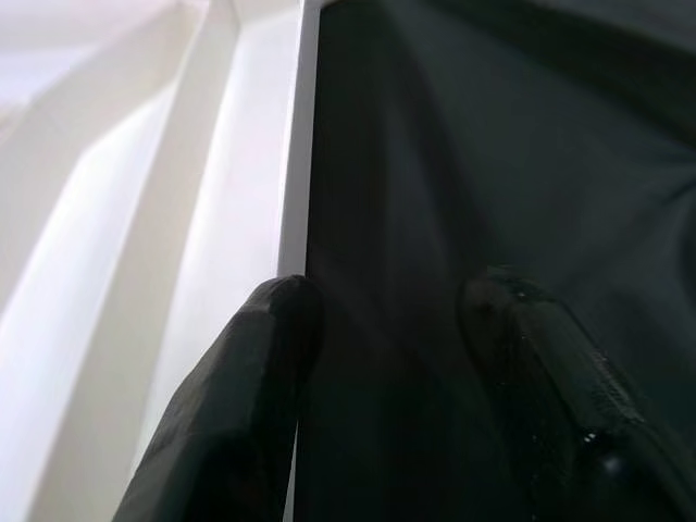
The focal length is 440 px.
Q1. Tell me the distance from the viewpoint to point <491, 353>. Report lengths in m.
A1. 0.083 m

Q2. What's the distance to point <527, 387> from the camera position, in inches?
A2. 2.7 in

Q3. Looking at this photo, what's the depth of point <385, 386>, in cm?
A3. 12.6 cm

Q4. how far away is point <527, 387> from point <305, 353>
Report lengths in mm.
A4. 40 mm

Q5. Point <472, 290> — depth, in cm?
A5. 9.4 cm

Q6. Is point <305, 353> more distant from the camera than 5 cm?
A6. Yes

